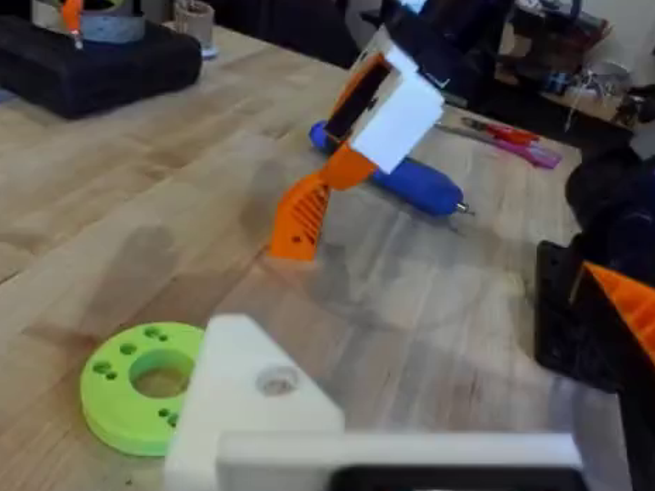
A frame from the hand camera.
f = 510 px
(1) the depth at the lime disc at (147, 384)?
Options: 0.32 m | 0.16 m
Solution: 0.32 m
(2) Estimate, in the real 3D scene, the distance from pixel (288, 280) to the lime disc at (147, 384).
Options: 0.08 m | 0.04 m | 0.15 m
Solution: 0.15 m
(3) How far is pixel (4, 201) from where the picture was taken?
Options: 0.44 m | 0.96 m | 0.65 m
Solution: 0.44 m
